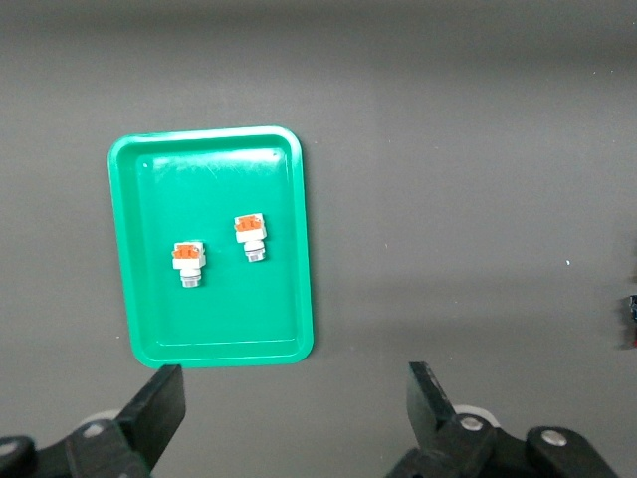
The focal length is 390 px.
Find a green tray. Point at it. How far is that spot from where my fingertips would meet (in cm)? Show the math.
Where the fingertips would meet: pixel (297, 389), depth ≈ 16.4 cm
Green tray: pixel (182, 186), depth ≈ 55.1 cm
Forward = object depth - fingertip depth = 55.1 - 16.4 = 38.7 cm
Right of the fingertips ≈ -18.9 cm
Down from the fingertips ≈ -14.3 cm
Distance = √(forward² + right² + down²) = √(38.7² + (-18.9)² + (-14.3)²) = 45.4 cm
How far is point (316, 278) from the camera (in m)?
0.56
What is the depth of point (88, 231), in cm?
56.4
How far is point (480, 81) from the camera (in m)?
0.52
